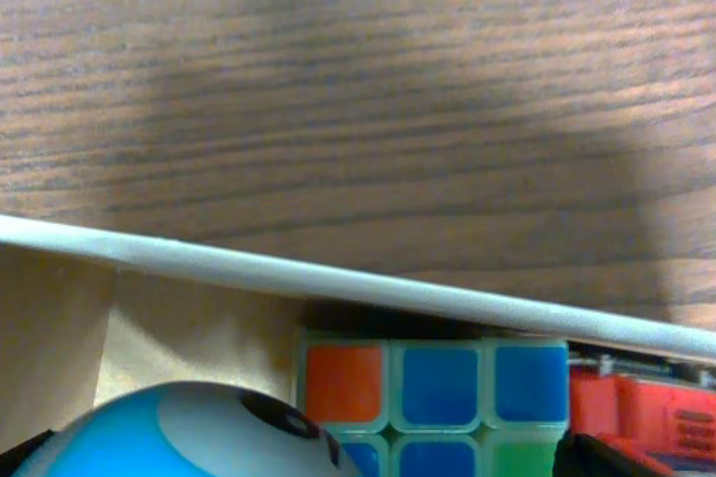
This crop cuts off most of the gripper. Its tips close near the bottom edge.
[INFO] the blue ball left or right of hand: left
